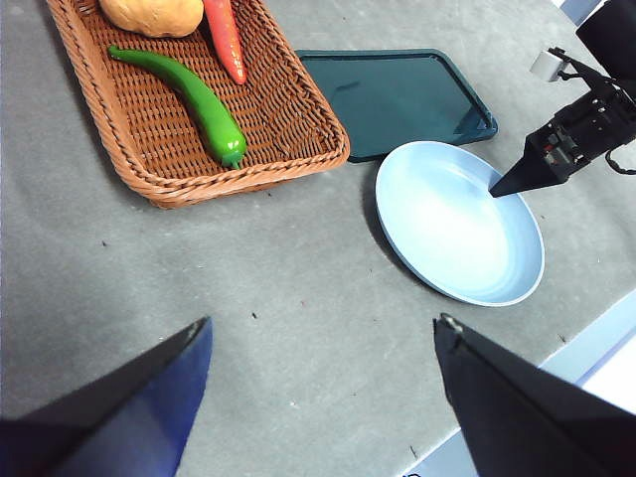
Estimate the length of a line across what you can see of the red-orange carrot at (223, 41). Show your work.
True size: about 2.5 cm
Endpoints: (214, 44), (238, 37)
Size in the image = sqrt((238 - 214)^2 + (44 - 37)^2) = 25 px
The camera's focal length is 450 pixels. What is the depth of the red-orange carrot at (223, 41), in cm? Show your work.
Depth = focal length * true size / size in the image = 450 * 2.5 / 25 = 45.0 cm
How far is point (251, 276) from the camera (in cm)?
36.6
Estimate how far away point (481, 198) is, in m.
0.526
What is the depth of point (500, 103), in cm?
65.4
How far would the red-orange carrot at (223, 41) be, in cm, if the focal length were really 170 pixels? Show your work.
Depth = focal length * true size / size in the image = 170 * 2.5 / 25 = 17.0 cm
